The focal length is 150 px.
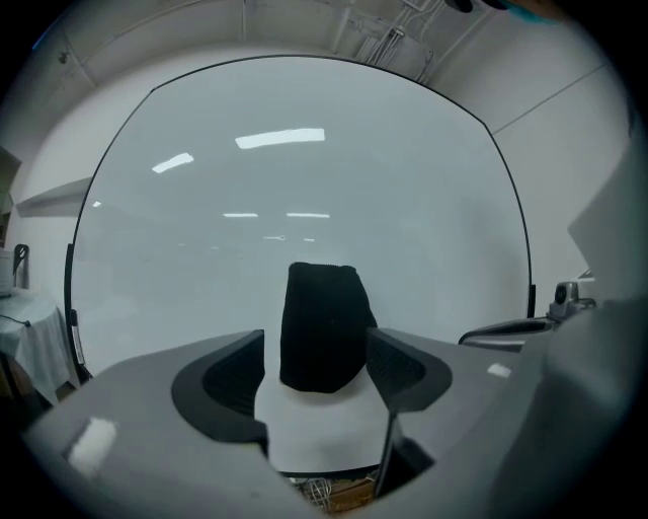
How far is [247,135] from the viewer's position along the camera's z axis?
0.168 metres

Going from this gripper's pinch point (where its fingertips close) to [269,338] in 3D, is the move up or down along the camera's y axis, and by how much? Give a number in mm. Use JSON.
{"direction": "down", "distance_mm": 29}

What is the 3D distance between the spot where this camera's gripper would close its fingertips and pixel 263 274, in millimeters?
85

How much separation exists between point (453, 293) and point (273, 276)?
23.0 centimetres

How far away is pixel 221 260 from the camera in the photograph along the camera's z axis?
145 mm

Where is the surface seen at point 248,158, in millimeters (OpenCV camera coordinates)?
(-93, -125, 163)

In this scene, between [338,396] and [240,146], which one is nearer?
[338,396]

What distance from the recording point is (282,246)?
15.4 centimetres

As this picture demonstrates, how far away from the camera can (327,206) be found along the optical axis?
0.538ft

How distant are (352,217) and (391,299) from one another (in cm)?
10.1

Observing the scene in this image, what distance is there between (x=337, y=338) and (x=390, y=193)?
0.174 meters

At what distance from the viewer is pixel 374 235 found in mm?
165

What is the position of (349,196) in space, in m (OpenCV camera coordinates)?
(0.032, -0.071, 0.168)

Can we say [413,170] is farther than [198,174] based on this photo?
Yes

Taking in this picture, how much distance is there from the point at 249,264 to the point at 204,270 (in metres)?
0.055

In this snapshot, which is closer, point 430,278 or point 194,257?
point 194,257

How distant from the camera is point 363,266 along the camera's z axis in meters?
0.159

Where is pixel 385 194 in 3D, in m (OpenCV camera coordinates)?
(0.078, -0.078, 0.174)

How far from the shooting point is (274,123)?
174 mm

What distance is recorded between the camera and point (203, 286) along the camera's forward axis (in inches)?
5.49

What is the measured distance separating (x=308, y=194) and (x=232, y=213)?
8.8 centimetres

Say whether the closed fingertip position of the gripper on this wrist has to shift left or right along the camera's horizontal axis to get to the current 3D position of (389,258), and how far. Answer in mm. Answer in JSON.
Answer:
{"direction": "right", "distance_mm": 68}

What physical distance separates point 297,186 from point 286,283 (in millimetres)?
109

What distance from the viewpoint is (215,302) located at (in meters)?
0.139

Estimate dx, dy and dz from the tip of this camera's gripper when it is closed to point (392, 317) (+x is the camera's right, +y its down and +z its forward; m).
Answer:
(0.071, 0.014, 0.045)
